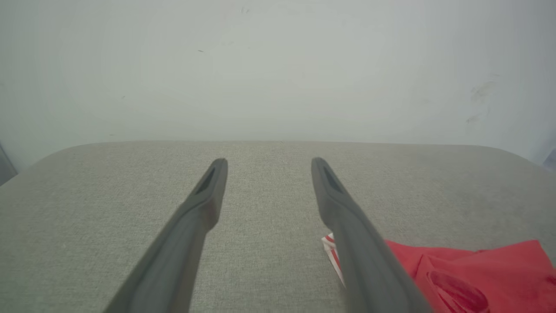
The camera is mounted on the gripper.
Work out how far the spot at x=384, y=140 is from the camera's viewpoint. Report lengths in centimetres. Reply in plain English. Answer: Somewhere near 69 cm.
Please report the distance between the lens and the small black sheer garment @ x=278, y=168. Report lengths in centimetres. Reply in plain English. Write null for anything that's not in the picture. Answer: null
